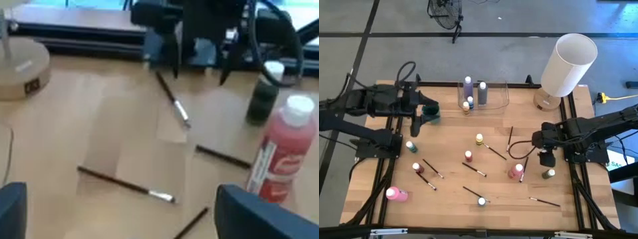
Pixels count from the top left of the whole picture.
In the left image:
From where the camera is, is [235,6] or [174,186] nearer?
[235,6]

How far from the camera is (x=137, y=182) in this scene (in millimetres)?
586

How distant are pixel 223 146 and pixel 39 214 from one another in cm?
28.2

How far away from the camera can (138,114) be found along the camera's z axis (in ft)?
2.253

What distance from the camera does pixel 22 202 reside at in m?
0.094

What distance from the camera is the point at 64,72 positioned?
748 mm

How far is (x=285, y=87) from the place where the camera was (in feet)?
2.484

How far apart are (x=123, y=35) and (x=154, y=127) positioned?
9.22 inches

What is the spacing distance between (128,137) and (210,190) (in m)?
0.143

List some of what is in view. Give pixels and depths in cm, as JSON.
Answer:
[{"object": "table", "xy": [119, 210], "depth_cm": 55.0}]

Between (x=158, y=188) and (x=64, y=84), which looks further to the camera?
(x=64, y=84)

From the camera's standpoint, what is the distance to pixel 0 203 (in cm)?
8.6

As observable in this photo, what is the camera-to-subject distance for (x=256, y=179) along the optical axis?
0.546 meters

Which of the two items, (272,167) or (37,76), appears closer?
(272,167)

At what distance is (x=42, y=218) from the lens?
0.528 meters

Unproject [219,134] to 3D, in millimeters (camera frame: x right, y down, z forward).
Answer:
(85, 22, 670)

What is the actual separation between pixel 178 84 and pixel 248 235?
66.2cm

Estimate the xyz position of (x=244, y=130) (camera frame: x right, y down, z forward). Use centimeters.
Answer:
(12.4, 1.6, 68.2)
